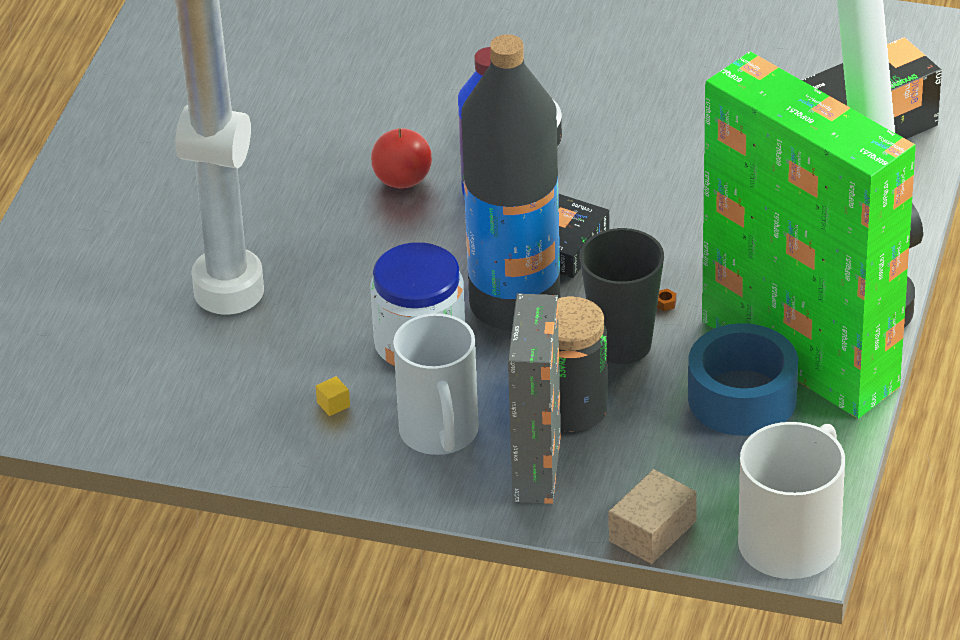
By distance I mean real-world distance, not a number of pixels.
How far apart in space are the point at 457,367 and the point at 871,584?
1177 millimetres

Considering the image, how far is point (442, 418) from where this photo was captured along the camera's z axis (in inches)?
132.25

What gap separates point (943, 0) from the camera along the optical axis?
5.199m

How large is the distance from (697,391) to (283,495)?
39.3 centimetres

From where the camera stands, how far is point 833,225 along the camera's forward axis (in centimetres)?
328.5

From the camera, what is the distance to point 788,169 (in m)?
3.292

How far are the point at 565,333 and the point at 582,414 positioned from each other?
9.4 centimetres

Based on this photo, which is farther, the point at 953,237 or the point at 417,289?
the point at 953,237

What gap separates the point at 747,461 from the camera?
3.253 metres

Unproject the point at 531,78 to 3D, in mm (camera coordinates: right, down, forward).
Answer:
(47, -221, 3358)

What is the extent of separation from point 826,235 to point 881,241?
0.171 ft

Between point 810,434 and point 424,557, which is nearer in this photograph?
point 810,434

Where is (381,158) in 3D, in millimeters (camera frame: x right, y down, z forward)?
(-98, -160, 3641)

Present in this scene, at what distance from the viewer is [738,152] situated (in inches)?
131.26

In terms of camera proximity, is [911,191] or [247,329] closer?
[911,191]

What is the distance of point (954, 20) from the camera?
384.9 centimetres

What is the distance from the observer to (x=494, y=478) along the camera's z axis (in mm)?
3365

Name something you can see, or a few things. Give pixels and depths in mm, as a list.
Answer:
- mug (436, 383): 3329 mm
- nut (668, 301): 3521 mm
